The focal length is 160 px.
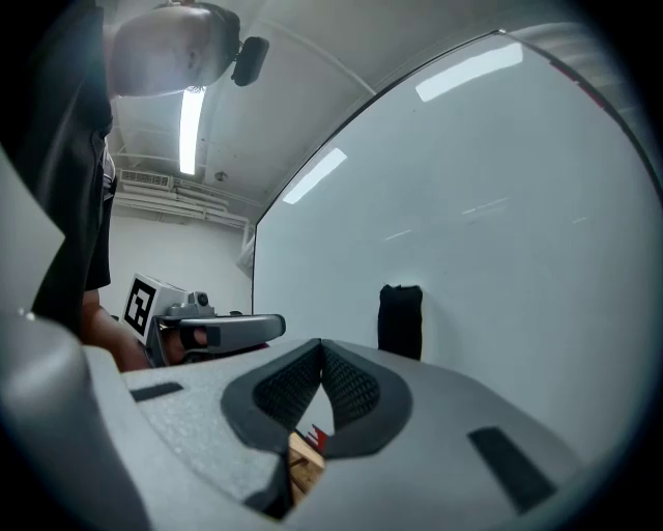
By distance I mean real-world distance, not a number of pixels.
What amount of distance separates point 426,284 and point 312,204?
382mm

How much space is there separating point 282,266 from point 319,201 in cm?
26.9

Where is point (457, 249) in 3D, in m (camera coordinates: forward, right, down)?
(0.174, 0.170, -0.020)

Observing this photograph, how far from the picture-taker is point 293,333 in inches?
17.56

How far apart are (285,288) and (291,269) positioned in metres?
0.076

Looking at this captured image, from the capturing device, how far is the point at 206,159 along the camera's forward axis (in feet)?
6.330

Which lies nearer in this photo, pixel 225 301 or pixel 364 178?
pixel 364 178

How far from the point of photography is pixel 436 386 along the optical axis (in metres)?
0.047

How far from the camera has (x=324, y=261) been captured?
37.9cm

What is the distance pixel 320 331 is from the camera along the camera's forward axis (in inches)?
14.13

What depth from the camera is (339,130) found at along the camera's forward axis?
410 mm

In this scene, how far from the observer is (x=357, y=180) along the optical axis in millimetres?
327

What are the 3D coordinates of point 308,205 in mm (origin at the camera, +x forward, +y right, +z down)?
(477, -68, -187)

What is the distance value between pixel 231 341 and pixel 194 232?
3734 millimetres

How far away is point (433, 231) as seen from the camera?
201 mm

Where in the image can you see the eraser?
(401, 320)

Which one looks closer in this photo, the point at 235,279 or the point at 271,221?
the point at 271,221

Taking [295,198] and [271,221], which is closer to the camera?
[295,198]
